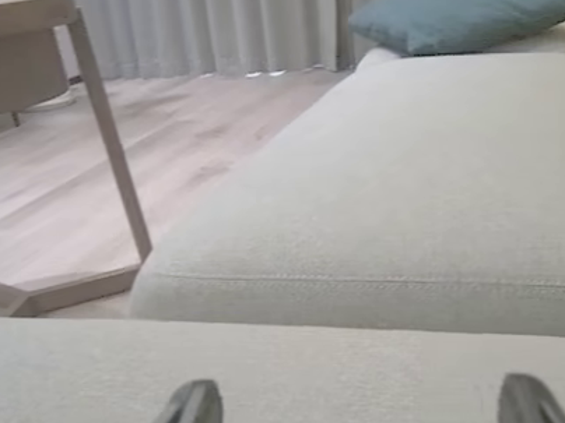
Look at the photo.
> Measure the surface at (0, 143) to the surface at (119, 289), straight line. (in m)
That's roughly 1.85m.
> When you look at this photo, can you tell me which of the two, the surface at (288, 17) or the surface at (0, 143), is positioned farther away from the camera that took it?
I'd go with the surface at (288, 17).
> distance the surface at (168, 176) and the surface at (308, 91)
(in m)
Around 1.30m.
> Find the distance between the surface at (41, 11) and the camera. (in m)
1.20m or so.
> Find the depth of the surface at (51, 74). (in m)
Around 1.26m.
